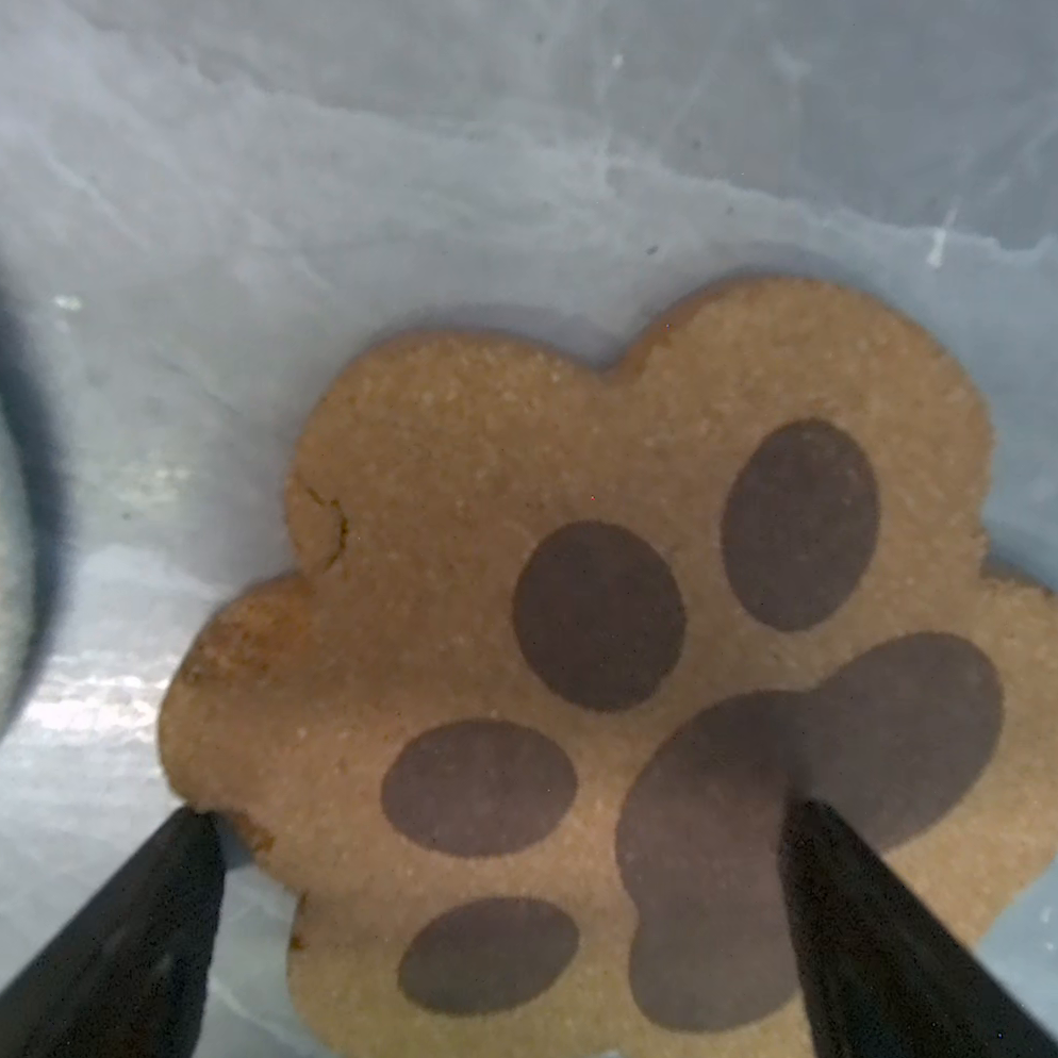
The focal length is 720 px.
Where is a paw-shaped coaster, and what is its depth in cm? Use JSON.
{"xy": [458, 497], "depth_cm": 8.0}
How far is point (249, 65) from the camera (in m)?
0.07
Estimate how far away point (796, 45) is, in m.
0.08
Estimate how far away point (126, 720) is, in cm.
9.1
